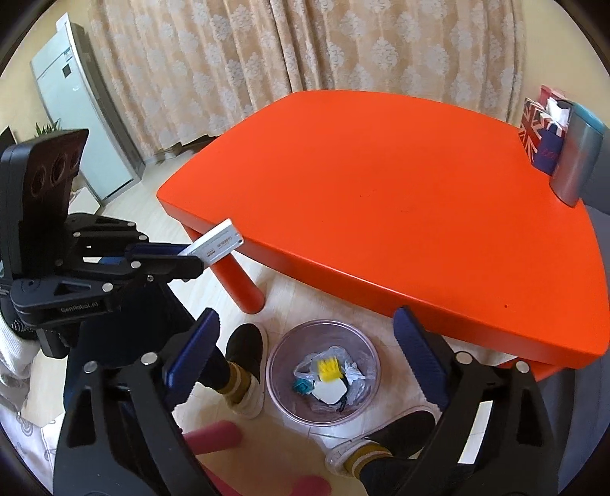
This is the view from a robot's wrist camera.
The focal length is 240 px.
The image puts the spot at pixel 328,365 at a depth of 0.490 m.
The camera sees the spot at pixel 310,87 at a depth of 1.049 m.
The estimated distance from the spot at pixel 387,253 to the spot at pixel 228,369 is 0.422 m.
